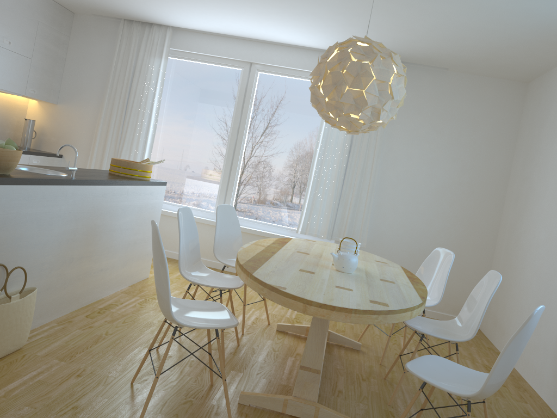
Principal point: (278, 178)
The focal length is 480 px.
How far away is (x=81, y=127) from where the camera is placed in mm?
5945

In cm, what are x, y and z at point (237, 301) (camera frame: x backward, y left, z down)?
(-445, 38, 114)

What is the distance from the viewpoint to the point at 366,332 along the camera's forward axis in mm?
4289

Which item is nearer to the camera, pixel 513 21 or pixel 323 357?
pixel 323 357

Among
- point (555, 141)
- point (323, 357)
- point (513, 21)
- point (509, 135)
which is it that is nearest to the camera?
point (323, 357)

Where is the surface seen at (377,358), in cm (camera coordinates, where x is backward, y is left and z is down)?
(-367, -75, 137)

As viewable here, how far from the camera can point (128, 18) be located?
571 cm

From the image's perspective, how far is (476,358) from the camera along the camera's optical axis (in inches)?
163

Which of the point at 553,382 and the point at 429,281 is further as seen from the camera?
the point at 429,281

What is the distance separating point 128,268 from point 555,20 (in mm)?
3894

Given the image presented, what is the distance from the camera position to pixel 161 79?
227 inches

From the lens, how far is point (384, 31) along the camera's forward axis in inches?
174

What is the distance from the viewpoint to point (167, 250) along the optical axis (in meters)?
5.75

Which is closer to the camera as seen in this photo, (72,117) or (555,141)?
(555,141)

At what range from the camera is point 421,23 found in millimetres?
4031

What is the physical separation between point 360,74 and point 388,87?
19 centimetres

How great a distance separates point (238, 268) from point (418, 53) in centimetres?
329

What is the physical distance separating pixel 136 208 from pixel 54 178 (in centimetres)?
121

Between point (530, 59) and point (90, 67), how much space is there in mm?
4881

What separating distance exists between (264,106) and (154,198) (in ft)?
6.22

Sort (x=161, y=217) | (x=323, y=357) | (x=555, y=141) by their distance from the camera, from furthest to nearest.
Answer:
(x=161, y=217), (x=555, y=141), (x=323, y=357)

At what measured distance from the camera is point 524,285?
422cm

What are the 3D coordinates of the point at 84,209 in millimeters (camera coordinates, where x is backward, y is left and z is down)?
(-3303, 1334, 210)
